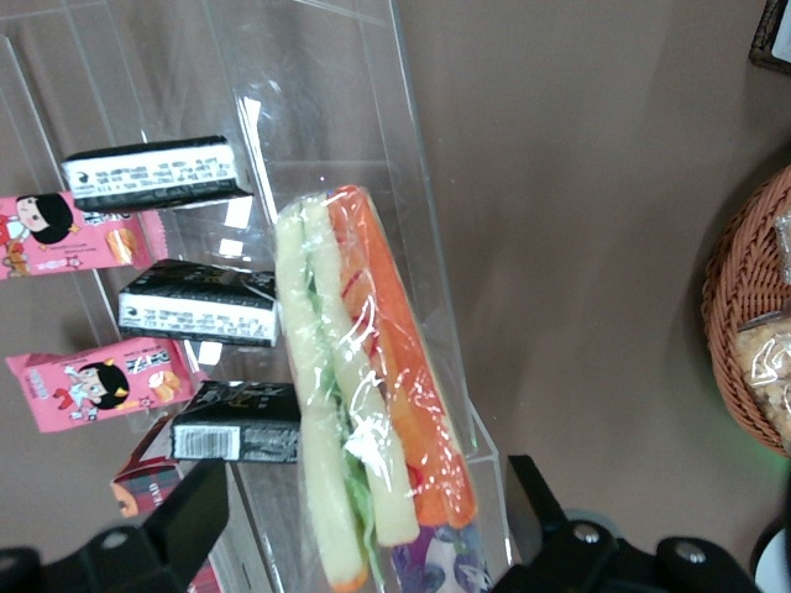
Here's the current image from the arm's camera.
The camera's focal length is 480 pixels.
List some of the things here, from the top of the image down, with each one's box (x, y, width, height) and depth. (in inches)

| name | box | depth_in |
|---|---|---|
| clear plastic tray | [0, 0, 510, 576] | 13.4 |
| brown wicker basket | [749, 0, 42, 74] | 13.8 |
| black snack package | [62, 136, 186, 76] | 8.3 |
| brown wicker basket | [702, 167, 89, 289] | 13.3 |
| clear plastic food bag | [276, 187, 215, 406] | 5.7 |
| pink snack package | [0, 191, 167, 88] | 11.2 |
| black snack package | [119, 259, 160, 87] | 8.9 |
| pink snack package | [6, 337, 188, 95] | 12.3 |
| black snack package | [171, 382, 129, 81] | 9.8 |
| red snack box | [111, 418, 113, 175] | 11.1 |

